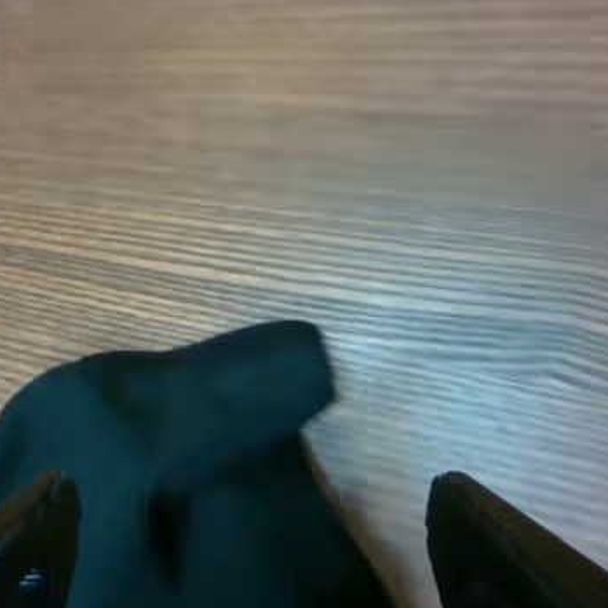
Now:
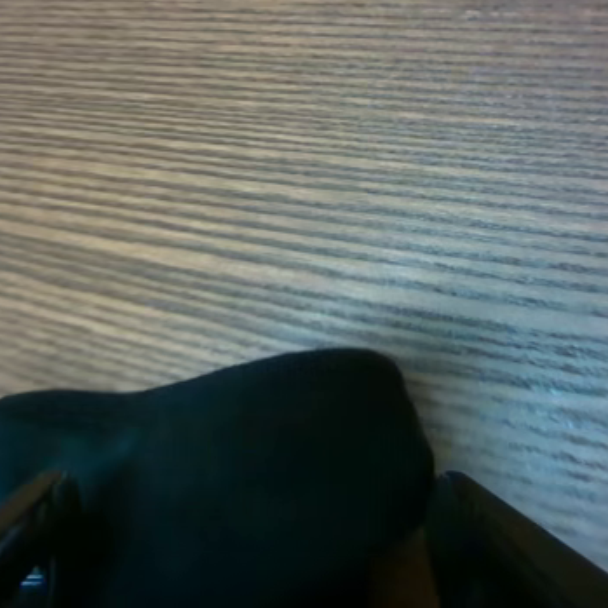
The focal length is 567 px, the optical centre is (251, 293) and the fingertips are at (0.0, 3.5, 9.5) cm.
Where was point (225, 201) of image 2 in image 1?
[216, 236]
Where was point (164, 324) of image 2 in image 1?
[182, 310]
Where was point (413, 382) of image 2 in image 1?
[325, 337]
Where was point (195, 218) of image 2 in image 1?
[198, 246]
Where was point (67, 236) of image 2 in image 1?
[118, 257]
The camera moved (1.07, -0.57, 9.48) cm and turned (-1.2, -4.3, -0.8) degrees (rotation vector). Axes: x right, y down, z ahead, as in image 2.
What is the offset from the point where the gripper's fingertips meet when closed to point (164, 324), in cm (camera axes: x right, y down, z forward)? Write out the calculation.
In image 1: (182, 310)
Lens distortion: small
With the camera's turn undone = (182, 310) rotated by (1.2, 4.3, 0.8) degrees = (225, 297)
Parallax in x = 225 − 164 = 61 px
Pixels from centre = 225 − 251 = -26 px
Depth = (focal length × move right − pixels from centre × move ahead) / parallax = (567 × 1.07 − (-26) × 9.48) / 61 = (606.69 − (-246.48)) / 61 = 853.17 / 61 = 14.0 cm
Right of the camera = (x − centre x) × depth / focal length = (164 − 251) × 14.0 / 567 = -2.1 cm
Down from the camera = (y − centre y) × depth / focal length = (324 − 293) × 14.0 / 567 = 0.8 cm
From the fingertips = (right, down, depth) − fingertips = (-2.1, 0.8, 14.0) − (0.0, 3.5, 9.5) = (-2.1, -2.7, 4.5) cm
Is that point where the fingertips would close? no
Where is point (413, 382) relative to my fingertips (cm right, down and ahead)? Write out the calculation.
In image 1: (325, 337)
Lens distortion: small
With the camera's turn undone = (325, 337) rotated by (1.2, 4.3, 0.8) degrees = (368, 327)
Parallax in y = 327 − 382 = -55 px
Pixels from centre = 327 − 293 = 34 px
Depth = (focal length × move down − pixels from centre × move ahead) / parallax = (567 × (-0.57) − 34 × 9.48) / (-55) = (-323.19 − 322.32) / (-55) = -645.51 / (-55) = 11.7 cm
Right of the camera = (x − centre x) × depth / focal length = (413 − 251) × 11.7 / 567 = 3.3 cm
Down from the camera = (y − centre y) × depth / focal length = (382 − 293) × 11.7 / 567 = 1.8 cm
From the fingertips = (right, down, depth) − fingertips = (3.3, 1.8, 11.7) − (0.0, 3.5, 9.5) = (3.3, -1.7, 2.2) cm
Is that point where the fingertips would close? no
